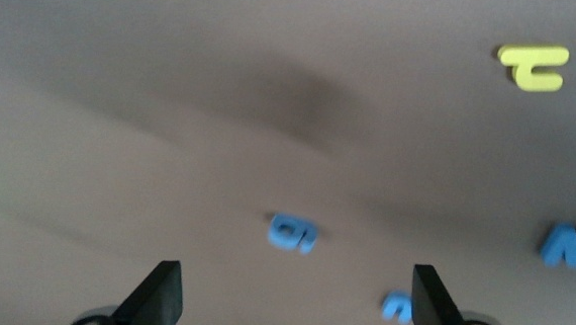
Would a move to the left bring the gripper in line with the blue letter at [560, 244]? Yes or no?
No.
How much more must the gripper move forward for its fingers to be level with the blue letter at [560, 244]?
0.094 meters.
